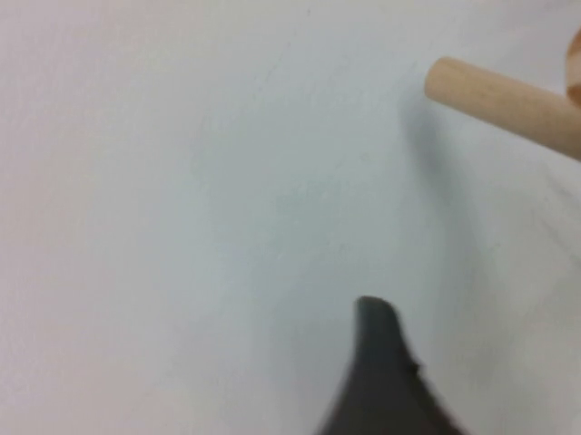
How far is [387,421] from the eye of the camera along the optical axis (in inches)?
2.58

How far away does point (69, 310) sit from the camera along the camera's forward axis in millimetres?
136

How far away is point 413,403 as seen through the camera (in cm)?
7.1

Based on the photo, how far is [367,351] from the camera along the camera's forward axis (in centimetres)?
8.8

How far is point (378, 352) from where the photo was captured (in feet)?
0.285

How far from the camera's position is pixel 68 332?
5.30 inches

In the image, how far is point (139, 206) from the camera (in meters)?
0.142

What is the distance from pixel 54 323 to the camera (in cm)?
13.5
